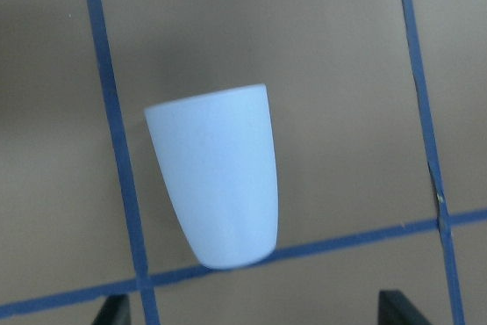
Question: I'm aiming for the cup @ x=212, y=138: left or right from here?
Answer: Left

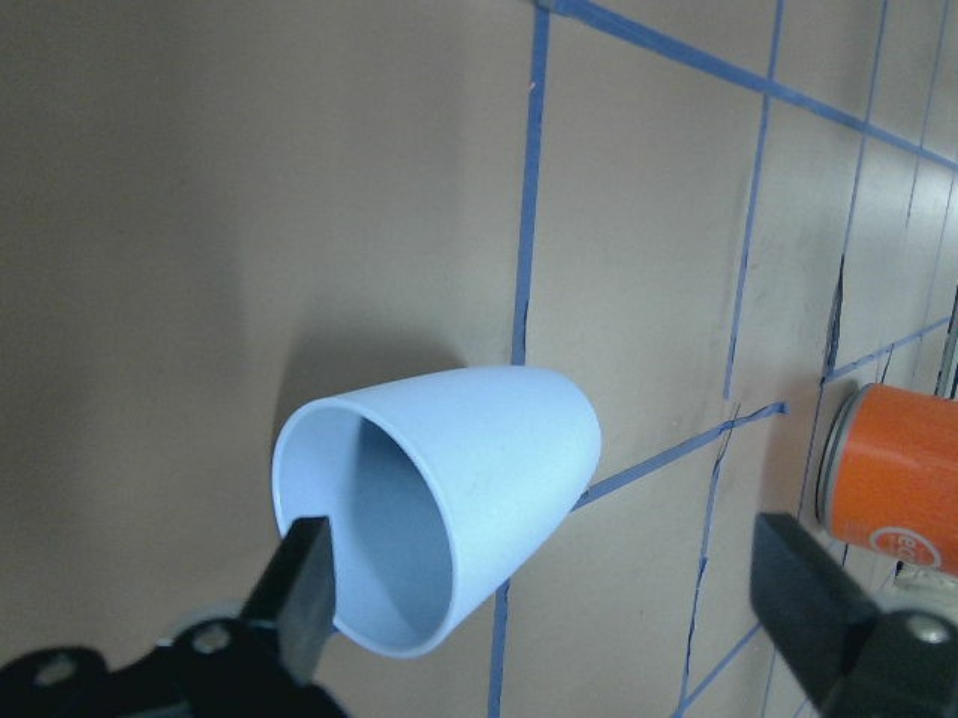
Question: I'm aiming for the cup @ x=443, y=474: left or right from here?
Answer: Left

